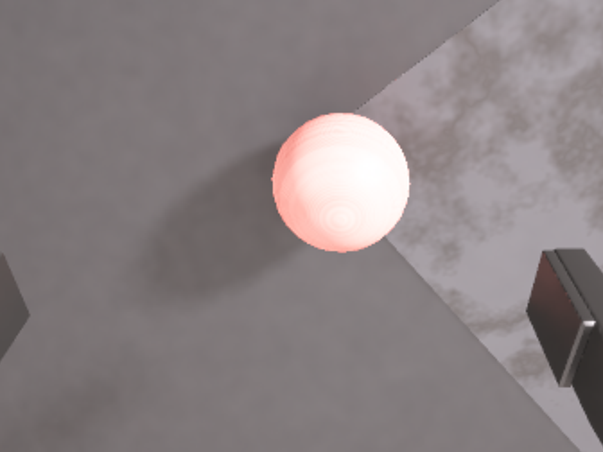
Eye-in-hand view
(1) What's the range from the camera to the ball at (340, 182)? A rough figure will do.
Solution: approximately 142 mm
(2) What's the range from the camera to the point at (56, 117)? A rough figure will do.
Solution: approximately 180 mm
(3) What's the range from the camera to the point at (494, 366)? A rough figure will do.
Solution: approximately 228 mm
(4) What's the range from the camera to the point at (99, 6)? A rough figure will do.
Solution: approximately 161 mm
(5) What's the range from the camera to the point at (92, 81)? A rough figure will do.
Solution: approximately 172 mm
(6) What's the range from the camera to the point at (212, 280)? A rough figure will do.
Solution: approximately 211 mm
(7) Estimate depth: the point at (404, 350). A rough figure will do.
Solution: approximately 226 mm
